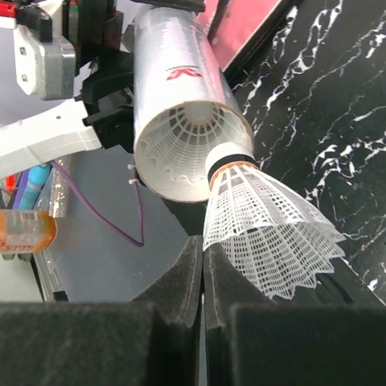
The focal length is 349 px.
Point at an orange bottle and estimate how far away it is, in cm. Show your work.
Pixel: (7, 231)
Opposite edges: (4, 209), (4, 254)
Apparent size = 254 - 209 = 45 px
Physical size ~ 10.0 cm
Distance = focal length * physical size / apparent size = 349 * 10.0 / 45 = 77.6 cm
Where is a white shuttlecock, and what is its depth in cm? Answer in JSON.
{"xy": [268, 233], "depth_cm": 15.0}
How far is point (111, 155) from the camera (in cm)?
69.8
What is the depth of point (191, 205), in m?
0.533
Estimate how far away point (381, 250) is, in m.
0.350
